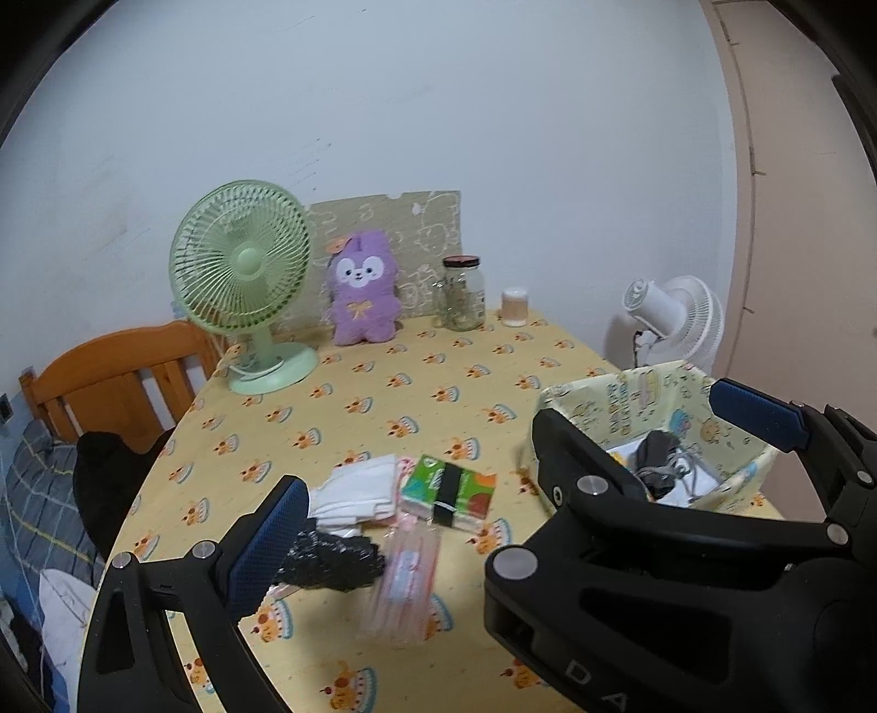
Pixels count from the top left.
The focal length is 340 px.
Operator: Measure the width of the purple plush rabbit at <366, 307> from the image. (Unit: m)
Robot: I'd estimate 0.120 m.
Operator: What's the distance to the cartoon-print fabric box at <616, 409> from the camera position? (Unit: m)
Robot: It's roughly 0.289 m from the lens.
